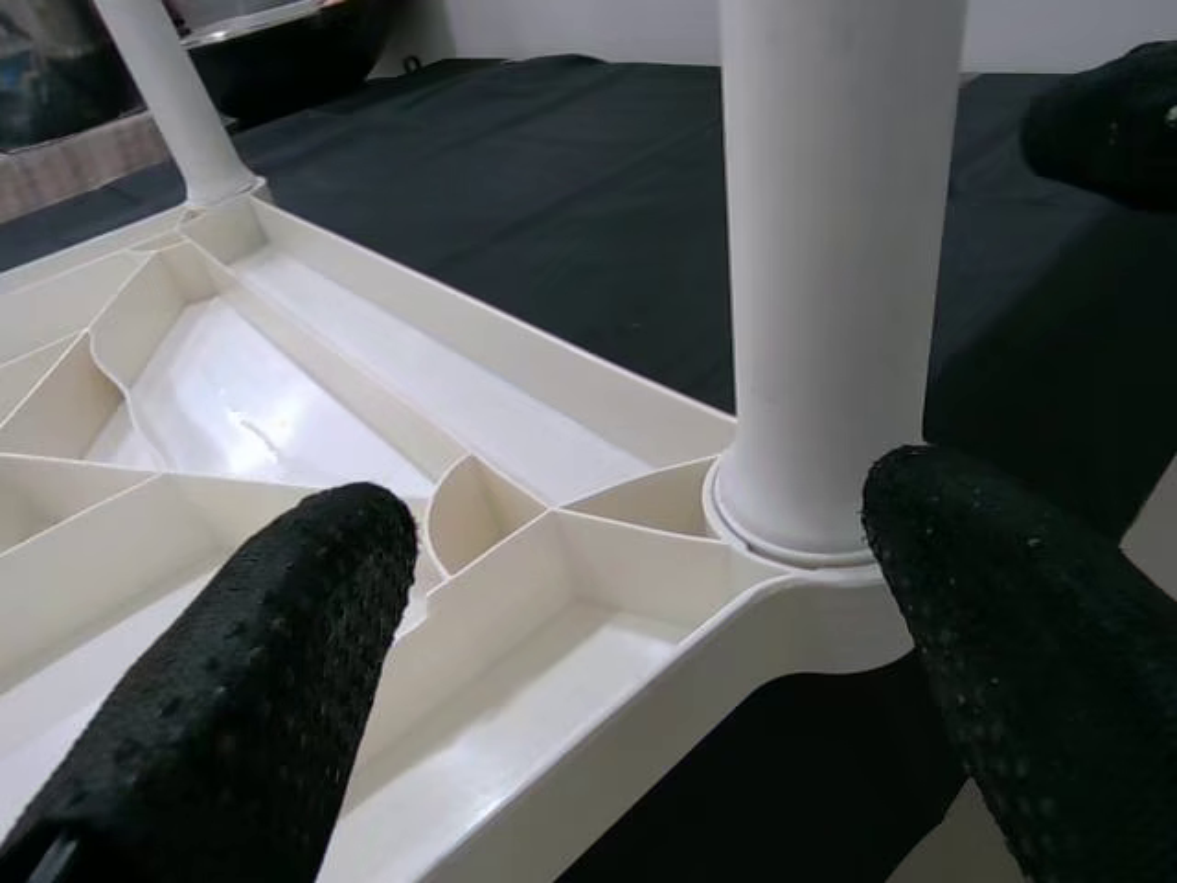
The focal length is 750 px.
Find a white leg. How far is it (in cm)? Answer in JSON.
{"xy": [839, 87], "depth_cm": 11.6}
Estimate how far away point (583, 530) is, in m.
0.180
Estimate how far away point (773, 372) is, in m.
0.151
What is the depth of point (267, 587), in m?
0.071
